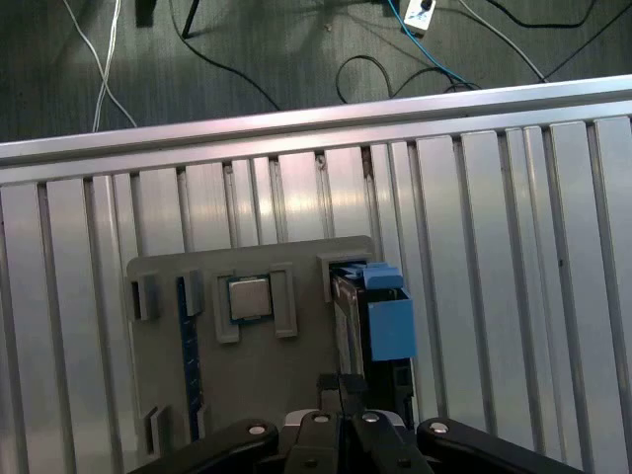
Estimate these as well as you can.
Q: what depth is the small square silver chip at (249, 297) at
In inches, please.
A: 12.4
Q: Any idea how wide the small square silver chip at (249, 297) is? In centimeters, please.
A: 3.3
